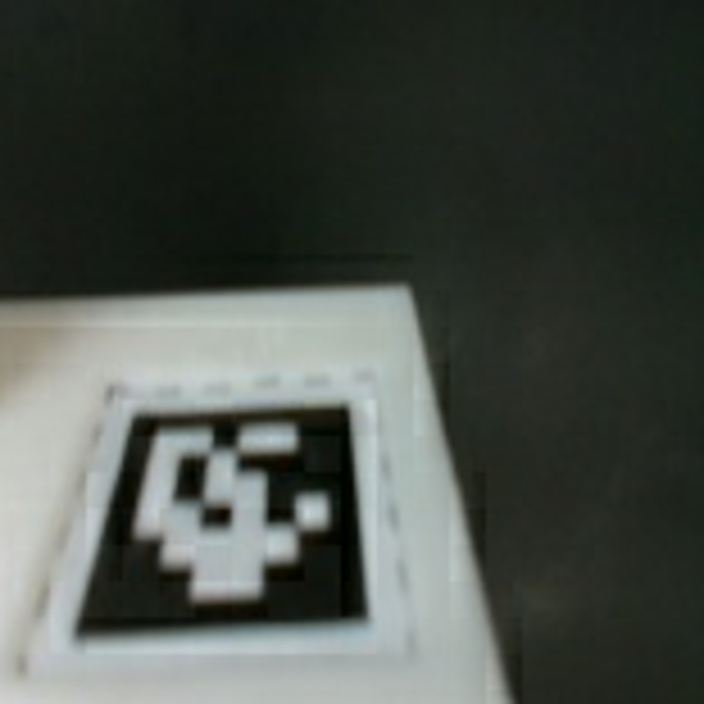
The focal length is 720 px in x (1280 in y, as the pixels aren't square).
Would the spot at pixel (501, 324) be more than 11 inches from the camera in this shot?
Nope

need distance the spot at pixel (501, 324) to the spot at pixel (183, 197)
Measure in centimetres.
Around 6.0 centimetres, point to point.

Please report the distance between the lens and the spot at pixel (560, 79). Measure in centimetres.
Roughly 12.6 centimetres from the viewpoint.

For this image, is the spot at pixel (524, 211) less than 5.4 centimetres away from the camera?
Nope

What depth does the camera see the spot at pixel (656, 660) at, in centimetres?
Maybe 16.0 centimetres.

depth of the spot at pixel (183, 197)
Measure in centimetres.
Around 12.6 centimetres.

